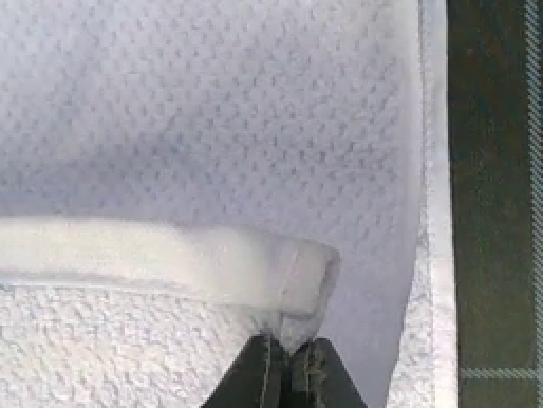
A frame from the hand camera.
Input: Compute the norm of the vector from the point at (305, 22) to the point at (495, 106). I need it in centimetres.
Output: About 5.4 cm.
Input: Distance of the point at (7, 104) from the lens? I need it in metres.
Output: That's 0.231 m.
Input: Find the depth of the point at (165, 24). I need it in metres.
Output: Its depth is about 0.212 m.
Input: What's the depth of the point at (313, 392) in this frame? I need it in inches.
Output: I'd estimate 4.3 in.
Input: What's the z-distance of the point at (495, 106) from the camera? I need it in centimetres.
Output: I'd say 21.2 cm.
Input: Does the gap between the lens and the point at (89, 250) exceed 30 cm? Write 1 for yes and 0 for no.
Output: 0
